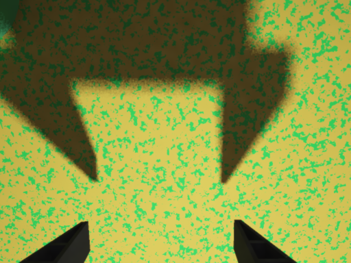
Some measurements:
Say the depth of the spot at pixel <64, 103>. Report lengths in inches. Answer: I'd say 7.0 inches.
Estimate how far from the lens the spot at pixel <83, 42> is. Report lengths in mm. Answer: Maybe 170 millimetres.
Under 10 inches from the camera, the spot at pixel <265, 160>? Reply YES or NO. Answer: YES
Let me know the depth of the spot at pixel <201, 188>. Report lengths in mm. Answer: Close to 182 millimetres.
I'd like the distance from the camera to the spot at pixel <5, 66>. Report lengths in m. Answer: 0.174 metres, roughly.
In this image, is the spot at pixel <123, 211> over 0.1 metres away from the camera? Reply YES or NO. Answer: YES
